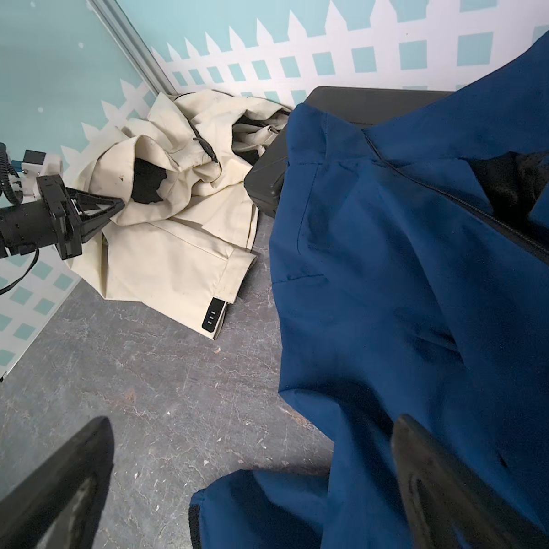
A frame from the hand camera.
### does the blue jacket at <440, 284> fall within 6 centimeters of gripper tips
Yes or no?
No

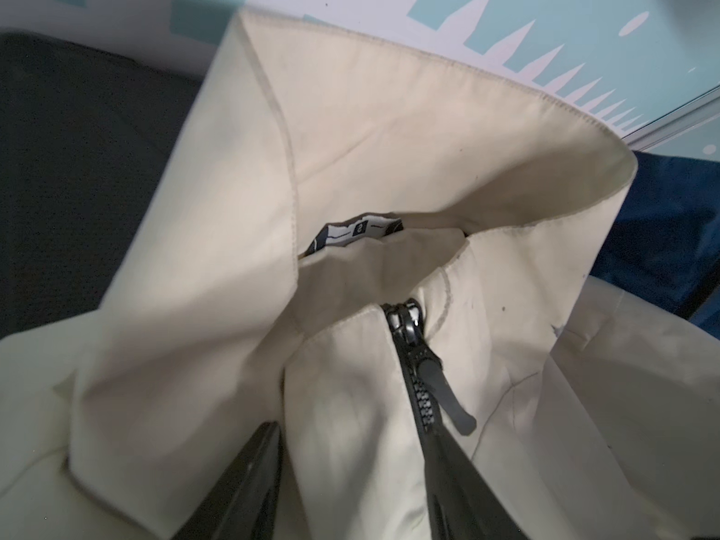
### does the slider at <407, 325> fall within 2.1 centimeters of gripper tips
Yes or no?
No

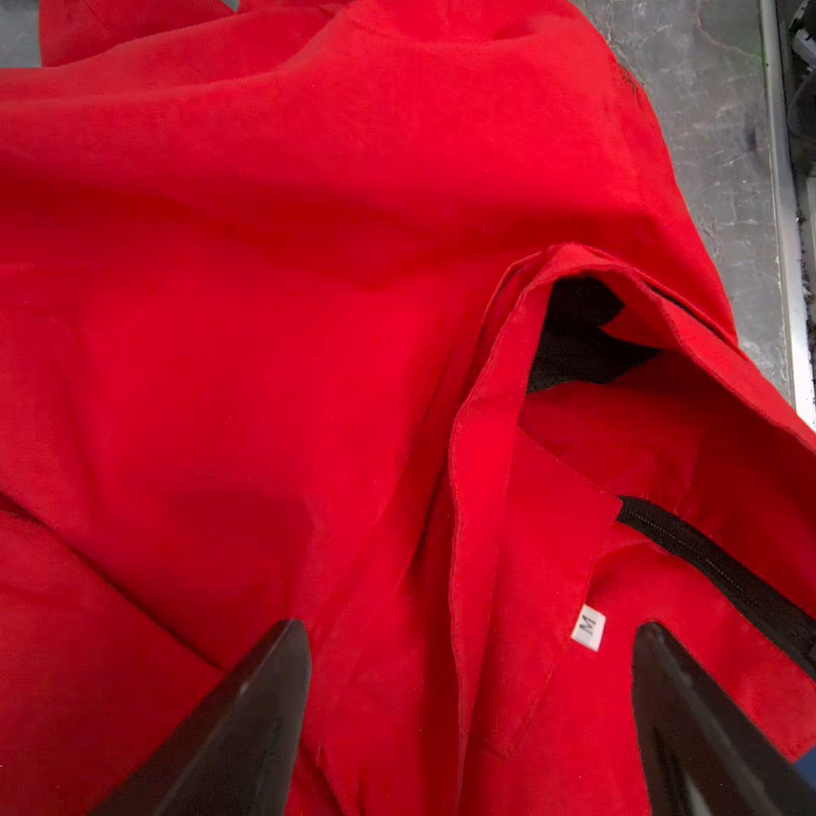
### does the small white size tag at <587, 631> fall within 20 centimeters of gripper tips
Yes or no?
Yes

